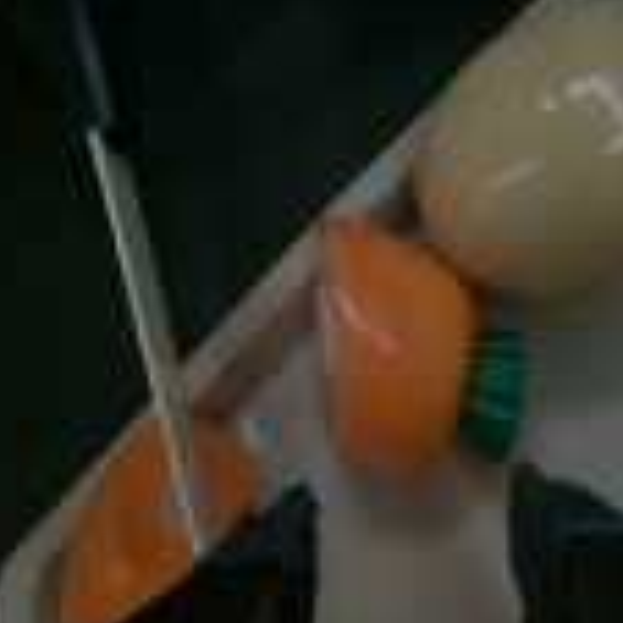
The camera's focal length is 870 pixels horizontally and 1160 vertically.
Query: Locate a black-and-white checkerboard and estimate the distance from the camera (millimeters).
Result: I can't find the black-and-white checkerboard in this picture.
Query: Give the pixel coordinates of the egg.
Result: [576, 146]
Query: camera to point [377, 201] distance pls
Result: 183 millimetres.
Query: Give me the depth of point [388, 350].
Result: Around 161 millimetres.
